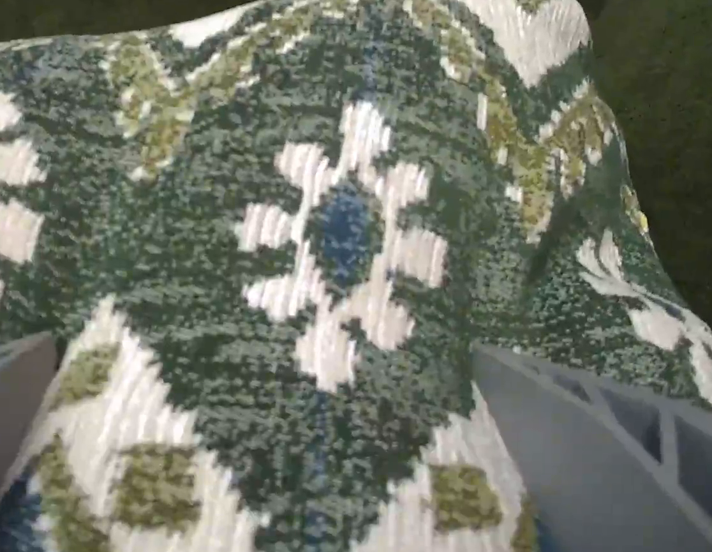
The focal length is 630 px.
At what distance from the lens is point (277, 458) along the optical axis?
0.289 ft

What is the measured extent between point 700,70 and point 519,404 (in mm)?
263

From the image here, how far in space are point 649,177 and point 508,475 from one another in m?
0.234

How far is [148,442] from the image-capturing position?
88 mm

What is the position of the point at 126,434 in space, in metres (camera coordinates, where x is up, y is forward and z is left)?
(-0.024, 0.089, 0.033)

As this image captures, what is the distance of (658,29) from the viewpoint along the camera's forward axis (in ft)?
1.102

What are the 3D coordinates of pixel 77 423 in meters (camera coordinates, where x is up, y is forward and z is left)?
(-0.023, 0.091, 0.042)

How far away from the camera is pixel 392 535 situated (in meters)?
0.085

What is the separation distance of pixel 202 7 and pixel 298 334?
1.575 ft

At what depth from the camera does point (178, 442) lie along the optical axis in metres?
0.089

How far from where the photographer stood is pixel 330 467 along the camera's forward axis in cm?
8.9

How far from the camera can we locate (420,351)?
10.4 centimetres

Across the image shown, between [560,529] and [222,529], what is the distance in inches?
1.80

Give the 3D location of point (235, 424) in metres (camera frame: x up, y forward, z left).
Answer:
(-0.022, 0.091, 0.017)

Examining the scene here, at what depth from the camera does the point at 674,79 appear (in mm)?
301

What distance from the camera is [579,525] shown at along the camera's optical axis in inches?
3.33

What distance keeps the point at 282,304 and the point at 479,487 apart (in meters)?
0.040
